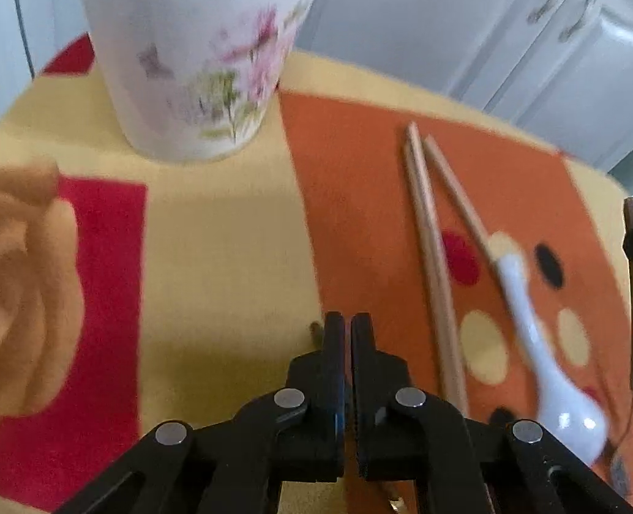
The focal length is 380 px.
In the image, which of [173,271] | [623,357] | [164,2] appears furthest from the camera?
[623,357]

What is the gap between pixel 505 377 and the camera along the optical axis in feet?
0.584

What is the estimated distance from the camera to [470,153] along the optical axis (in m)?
0.255

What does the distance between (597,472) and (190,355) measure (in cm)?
24.7

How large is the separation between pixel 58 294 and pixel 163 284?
0.173ft

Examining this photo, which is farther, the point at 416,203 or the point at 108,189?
the point at 416,203

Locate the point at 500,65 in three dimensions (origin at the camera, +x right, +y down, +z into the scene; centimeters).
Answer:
(31.1, -32.5, 52.8)

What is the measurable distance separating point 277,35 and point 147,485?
6.14 inches

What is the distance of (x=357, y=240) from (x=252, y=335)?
0.074 metres

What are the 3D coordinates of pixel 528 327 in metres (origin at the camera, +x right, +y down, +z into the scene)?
(0.119, 0.042, 0.188)

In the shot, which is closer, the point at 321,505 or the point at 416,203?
the point at 321,505

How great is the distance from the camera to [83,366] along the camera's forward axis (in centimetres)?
13.3

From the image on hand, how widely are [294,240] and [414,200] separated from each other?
0.079 m

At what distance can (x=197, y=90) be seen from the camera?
142 millimetres

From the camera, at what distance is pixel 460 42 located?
50.2 centimetres

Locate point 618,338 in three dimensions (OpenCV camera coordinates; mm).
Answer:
(226, 66, 213)

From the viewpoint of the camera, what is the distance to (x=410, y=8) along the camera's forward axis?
0.458 metres

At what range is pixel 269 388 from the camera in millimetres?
151

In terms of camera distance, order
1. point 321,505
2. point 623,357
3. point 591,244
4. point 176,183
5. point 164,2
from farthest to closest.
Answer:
point 591,244 > point 623,357 > point 176,183 > point 321,505 > point 164,2

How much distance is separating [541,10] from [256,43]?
0.551 metres

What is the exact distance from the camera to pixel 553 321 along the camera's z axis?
203 mm

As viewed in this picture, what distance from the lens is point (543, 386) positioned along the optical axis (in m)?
0.175

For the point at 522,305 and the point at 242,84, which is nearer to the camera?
the point at 242,84
